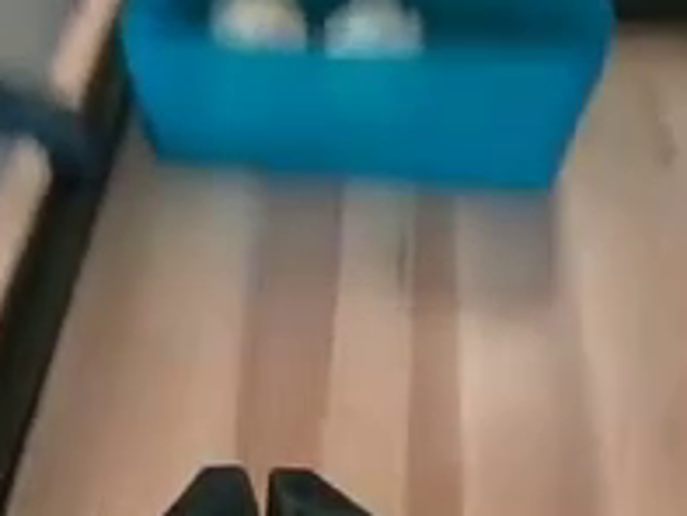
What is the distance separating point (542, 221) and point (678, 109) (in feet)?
0.333

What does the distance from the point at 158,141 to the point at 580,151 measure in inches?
6.85

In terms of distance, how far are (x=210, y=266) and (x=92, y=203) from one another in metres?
0.057

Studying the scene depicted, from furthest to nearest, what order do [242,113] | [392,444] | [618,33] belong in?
[618,33]
[242,113]
[392,444]

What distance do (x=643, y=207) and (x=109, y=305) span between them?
0.211 metres

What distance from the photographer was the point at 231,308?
0.408m

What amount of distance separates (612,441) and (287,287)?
12.4 cm

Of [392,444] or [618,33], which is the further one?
[618,33]

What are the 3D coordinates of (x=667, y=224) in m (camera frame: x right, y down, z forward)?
(0.121, -0.012, 0.457)

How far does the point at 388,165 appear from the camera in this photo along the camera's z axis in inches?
18.05

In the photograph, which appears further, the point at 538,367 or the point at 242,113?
the point at 242,113

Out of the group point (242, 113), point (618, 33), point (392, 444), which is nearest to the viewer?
point (392, 444)

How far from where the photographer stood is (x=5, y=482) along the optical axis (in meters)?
0.335

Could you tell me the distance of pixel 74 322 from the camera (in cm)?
39.6

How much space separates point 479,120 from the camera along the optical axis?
0.441 m

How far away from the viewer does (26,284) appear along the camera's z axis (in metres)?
0.400

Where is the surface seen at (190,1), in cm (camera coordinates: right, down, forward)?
(-6.9, -11.3, 50.5)

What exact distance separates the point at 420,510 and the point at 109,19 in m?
0.286

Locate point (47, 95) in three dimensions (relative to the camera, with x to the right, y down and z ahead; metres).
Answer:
(-0.119, -0.065, 0.445)

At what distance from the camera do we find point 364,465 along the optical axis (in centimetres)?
35.9

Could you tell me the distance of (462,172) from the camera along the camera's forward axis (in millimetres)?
459

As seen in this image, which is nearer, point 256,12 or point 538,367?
point 538,367

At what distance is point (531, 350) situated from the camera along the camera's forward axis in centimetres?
40.3
